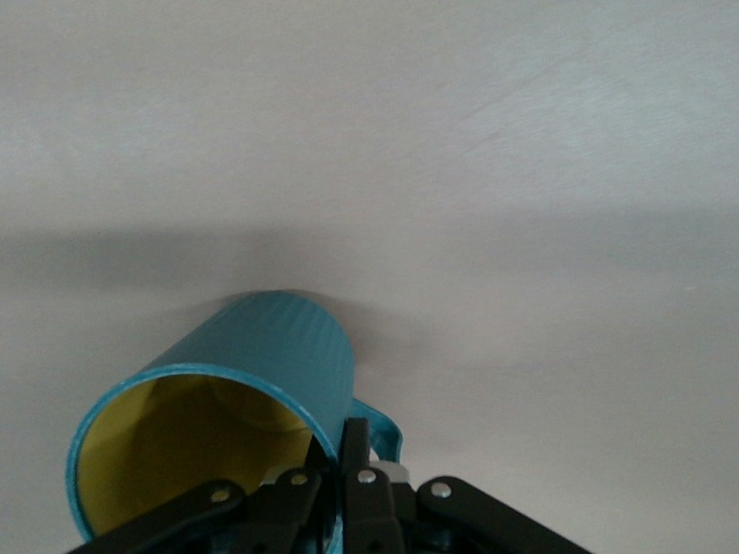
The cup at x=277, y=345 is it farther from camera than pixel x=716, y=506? No
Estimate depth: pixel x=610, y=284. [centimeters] Somewhere near 22.0 cm.
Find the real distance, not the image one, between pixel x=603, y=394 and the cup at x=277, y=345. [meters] Close to 0.177 m.
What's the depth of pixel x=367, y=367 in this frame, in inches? Depth: 9.0 in.
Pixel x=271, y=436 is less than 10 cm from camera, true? No
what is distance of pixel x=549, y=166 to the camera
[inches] Its depth is about 8.2 in.
